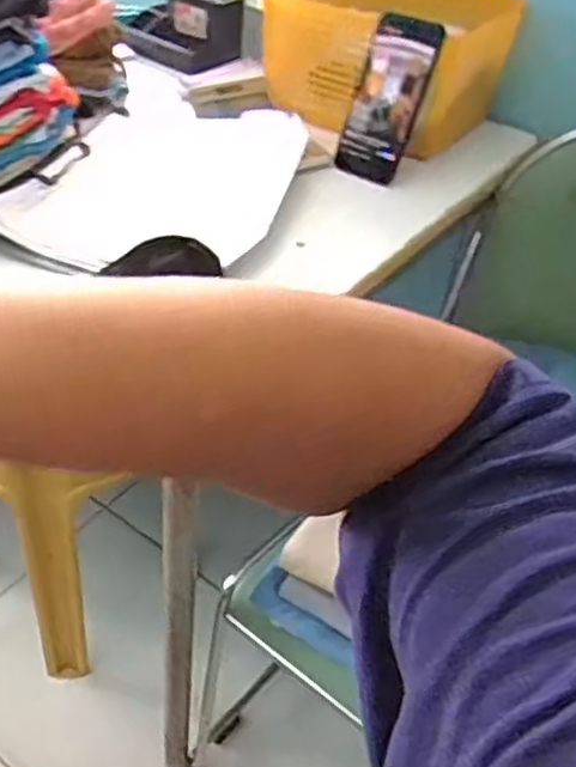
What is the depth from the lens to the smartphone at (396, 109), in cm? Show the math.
Edge pixels: (416, 17), (361, 178)
Actual size across the view: about 17.9 cm
Apparent size = sqrt((416 - 361)^2 + (178 - 17)^2) = 170 px
Focal length: about 790 px
Depth = focal length * actual size / apparent size = 790 * 17.9 / 170 = 83.2 cm
